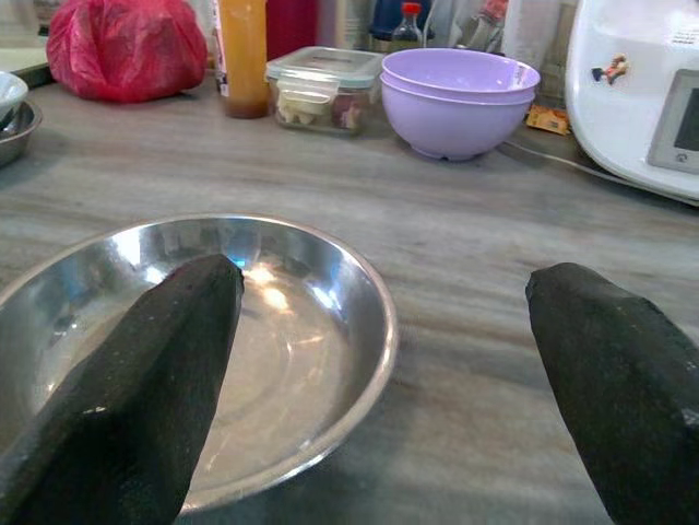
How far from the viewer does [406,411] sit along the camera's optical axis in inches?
7.10

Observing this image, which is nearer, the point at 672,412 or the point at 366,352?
the point at 672,412

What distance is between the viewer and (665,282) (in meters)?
0.275

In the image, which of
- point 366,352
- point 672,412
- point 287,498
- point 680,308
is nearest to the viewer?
point 672,412

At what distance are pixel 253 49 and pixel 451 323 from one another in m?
0.366

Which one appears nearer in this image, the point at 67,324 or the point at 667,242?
the point at 67,324

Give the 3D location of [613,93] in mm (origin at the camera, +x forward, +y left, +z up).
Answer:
(371, -222, 137)

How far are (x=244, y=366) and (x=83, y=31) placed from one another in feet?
1.495

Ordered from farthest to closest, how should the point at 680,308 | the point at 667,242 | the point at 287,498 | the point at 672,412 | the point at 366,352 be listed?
the point at 667,242, the point at 680,308, the point at 366,352, the point at 287,498, the point at 672,412

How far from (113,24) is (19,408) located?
1.496ft

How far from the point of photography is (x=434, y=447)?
168 mm

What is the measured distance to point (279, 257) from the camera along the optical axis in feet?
0.736

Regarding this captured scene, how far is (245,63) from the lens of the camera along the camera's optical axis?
456 millimetres

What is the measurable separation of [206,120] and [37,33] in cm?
36.3

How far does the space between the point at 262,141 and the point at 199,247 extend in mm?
229

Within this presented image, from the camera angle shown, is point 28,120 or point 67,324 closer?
point 67,324

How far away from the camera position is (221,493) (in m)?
0.118

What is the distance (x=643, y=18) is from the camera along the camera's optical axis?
0.375m

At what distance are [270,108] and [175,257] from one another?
32.0 centimetres

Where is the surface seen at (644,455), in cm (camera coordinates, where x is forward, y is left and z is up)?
(6.2, -4.2, -2.8)

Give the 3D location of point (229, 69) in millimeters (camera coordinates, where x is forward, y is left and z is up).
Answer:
(458, 124, 194)

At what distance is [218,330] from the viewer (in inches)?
3.35

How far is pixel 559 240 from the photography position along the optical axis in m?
0.310
